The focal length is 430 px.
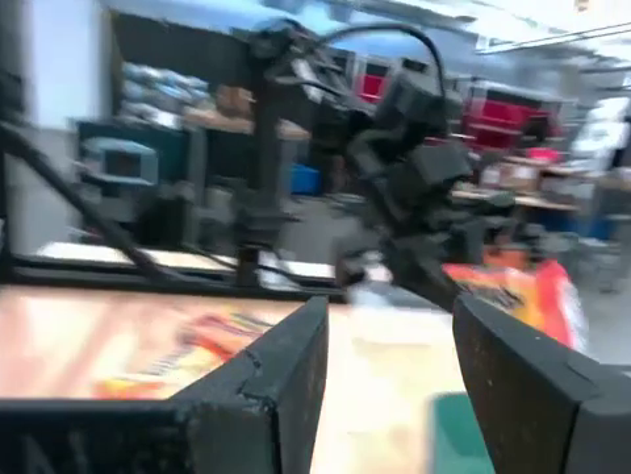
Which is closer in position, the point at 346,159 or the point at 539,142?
the point at 346,159

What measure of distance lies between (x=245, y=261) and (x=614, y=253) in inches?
145.33

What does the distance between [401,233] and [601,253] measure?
3.720 metres

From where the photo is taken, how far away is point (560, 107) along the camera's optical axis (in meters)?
4.657

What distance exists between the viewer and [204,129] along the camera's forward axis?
258.2cm

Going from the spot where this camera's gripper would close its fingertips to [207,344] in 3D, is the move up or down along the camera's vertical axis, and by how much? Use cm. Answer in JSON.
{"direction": "down", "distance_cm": 11.1}

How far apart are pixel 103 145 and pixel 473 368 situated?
8.563 feet

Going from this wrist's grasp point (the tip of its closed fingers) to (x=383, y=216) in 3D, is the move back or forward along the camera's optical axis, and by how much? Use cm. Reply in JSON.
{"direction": "forward", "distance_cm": 27.8}

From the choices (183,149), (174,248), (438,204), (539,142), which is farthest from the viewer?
(539,142)

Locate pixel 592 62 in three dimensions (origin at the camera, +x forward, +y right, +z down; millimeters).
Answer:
(4485, 3078, -1941)

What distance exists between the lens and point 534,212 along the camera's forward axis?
3.585 metres

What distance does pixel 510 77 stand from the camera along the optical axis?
474.1 cm

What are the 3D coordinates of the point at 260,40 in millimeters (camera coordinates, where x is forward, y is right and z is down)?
(582, -72, -265)

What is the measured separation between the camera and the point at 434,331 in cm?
64.9

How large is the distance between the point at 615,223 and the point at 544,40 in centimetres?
233.2

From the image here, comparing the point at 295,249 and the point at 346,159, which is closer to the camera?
the point at 346,159

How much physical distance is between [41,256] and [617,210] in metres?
3.804

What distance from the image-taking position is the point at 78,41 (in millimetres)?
4372

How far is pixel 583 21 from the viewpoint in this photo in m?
4.305

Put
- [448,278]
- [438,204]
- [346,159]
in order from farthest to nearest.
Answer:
[346,159] > [438,204] > [448,278]

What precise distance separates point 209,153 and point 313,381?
9.269 ft

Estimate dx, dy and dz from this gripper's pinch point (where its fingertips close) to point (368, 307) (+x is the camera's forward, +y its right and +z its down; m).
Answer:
(0.532, 0.062, 0.087)

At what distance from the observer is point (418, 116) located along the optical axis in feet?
1.213

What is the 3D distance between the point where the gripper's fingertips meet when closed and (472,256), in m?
0.270

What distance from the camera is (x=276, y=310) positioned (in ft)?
2.287

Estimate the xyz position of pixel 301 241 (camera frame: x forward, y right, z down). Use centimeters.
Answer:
(350.0, -10.5, 3.7)
